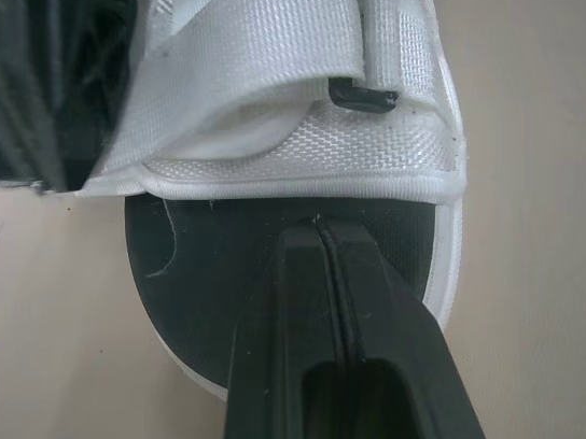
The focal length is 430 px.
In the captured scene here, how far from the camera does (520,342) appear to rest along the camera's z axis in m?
0.12

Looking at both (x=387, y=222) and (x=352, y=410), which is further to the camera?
(x=387, y=222)

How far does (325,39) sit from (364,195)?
31 mm

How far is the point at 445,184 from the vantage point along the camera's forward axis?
9.0 cm

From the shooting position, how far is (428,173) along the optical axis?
3.38 inches

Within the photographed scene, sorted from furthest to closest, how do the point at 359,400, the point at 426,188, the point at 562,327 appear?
1. the point at 562,327
2. the point at 426,188
3. the point at 359,400

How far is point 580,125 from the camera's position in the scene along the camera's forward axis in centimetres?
14.6

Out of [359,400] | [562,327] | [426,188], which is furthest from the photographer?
[562,327]

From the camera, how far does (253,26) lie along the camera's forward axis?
7.6 cm

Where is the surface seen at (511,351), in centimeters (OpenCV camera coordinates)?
(6.2, 3.8, 12.2)

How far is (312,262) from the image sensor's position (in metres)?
0.07

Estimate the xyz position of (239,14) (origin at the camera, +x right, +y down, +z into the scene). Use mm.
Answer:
(-10, -37, 76)

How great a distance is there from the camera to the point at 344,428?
0.06m

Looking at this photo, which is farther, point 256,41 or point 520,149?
point 520,149

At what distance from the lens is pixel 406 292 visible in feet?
0.21

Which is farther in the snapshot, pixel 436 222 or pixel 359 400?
pixel 436 222

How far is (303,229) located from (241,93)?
28mm

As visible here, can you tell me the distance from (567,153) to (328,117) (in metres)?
0.10

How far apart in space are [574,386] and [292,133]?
0.10 meters

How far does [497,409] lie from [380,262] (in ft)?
0.26

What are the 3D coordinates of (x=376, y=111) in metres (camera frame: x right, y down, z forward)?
(0.016, -0.021, 0.082)

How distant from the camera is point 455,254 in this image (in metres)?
0.11
